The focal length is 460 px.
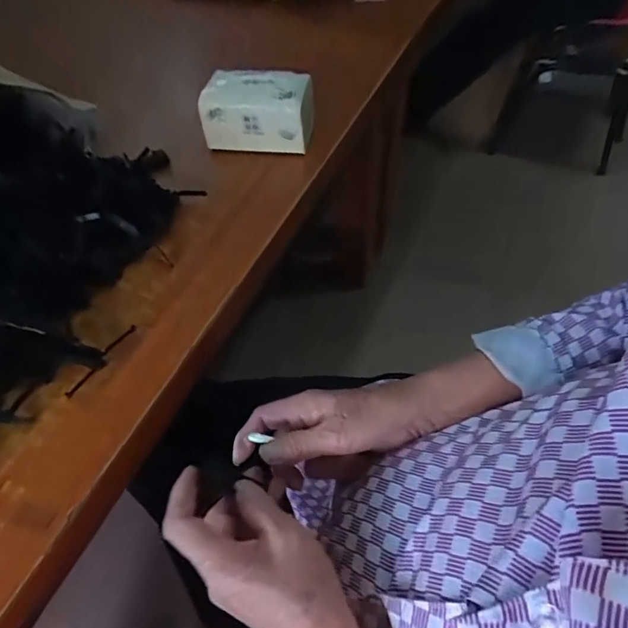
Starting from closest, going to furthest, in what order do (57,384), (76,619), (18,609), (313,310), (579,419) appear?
(579,419) < (18,609) < (57,384) < (76,619) < (313,310)

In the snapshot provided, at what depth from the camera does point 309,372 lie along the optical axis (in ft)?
5.171

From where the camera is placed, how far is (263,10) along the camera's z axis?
1030 millimetres

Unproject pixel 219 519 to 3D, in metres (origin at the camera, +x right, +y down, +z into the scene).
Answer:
(-0.065, 0.142, 0.316)

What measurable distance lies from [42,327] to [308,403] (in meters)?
0.253

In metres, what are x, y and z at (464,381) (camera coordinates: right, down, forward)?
(0.114, 0.051, 0.347)

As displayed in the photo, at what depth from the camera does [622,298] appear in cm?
34.7

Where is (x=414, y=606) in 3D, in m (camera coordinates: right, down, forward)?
(0.055, 0.160, 0.250)

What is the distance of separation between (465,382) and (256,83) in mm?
450

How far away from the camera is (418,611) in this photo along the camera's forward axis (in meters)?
0.248

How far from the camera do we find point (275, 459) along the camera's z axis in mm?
334

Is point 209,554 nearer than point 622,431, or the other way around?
point 622,431

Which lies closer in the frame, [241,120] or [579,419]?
[579,419]

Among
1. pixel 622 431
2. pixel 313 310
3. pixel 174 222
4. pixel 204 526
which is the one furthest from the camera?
pixel 313 310

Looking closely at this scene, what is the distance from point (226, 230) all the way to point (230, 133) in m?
0.143

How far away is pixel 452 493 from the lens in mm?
277

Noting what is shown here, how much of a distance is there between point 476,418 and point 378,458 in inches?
3.21

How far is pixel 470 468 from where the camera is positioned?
0.928ft

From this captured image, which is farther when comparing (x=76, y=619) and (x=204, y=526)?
(x=76, y=619)

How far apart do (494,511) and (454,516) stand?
0.075 feet

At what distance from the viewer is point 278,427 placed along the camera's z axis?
36.5cm

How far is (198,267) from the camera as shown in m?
0.507

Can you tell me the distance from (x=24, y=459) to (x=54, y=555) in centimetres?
8.1
